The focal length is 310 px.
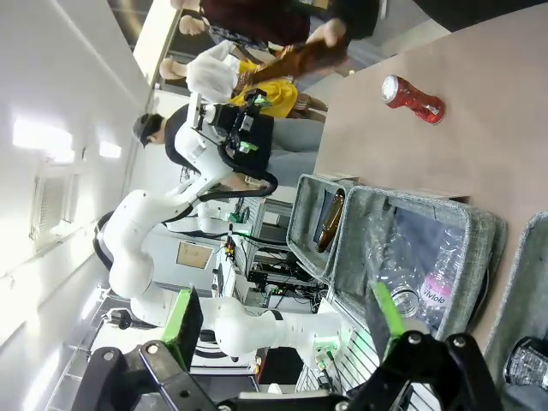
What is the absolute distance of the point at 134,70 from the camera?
4237 mm

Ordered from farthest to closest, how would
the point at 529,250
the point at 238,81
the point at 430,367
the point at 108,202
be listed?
the point at 108,202 → the point at 238,81 → the point at 529,250 → the point at 430,367

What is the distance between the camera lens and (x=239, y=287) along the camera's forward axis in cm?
237.6

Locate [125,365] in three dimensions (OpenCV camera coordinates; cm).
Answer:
(-5.4, 5.6, 9.3)

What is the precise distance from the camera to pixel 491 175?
1.229 feet

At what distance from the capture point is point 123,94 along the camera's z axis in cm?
404.3

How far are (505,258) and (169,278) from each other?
607.7 cm

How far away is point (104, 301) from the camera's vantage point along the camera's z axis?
4344 millimetres

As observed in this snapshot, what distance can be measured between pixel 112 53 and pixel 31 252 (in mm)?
2487

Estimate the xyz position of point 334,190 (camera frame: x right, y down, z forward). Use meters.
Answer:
(0.164, -0.057, 0.843)

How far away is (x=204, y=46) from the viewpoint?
17.918 feet

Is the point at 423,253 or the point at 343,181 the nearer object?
the point at 423,253

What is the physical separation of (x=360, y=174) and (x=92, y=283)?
180.65 inches

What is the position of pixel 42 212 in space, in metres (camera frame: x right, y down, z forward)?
(-2.106, 0.014, 2.254)

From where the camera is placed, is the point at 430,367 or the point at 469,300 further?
the point at 469,300

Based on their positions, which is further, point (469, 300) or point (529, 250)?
point (469, 300)

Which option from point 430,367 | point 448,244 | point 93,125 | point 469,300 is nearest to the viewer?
point 430,367

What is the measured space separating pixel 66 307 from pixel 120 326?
1664 mm

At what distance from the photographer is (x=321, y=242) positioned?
815mm

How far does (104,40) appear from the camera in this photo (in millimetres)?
2700

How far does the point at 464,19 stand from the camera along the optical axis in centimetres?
46.4

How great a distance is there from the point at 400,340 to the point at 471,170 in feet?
1.39

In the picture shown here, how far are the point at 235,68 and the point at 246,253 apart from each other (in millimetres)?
1578
